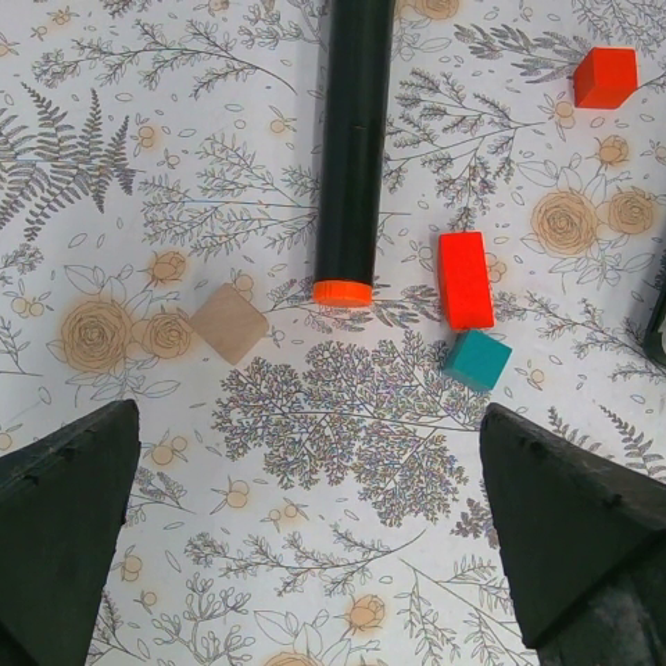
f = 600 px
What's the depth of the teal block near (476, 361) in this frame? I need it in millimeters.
314 millimeters
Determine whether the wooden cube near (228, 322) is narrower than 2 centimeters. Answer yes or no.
no
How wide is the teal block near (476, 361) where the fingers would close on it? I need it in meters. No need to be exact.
0.03 meters
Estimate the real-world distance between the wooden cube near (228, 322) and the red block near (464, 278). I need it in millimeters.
133 millimeters
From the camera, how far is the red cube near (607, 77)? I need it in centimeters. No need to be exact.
34 centimeters
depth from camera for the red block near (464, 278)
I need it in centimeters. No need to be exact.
33 centimeters
